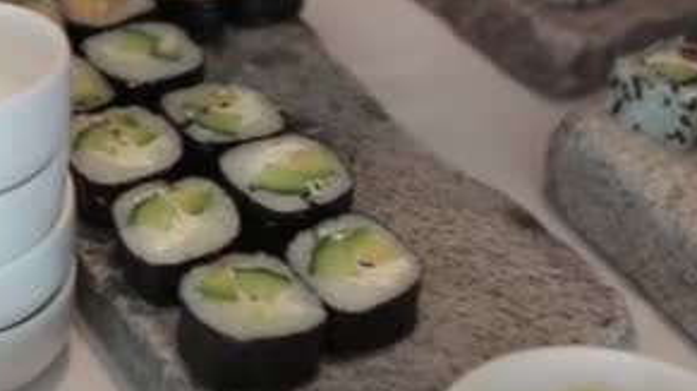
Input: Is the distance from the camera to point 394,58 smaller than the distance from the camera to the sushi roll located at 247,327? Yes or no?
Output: No
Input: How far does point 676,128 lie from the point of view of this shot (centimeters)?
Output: Roughly 64.2 centimeters
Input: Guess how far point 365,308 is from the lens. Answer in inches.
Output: Roughly 22.7 inches
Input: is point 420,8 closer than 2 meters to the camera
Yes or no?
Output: Yes
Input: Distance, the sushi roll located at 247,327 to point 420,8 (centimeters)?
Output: Roughly 25.6 centimeters
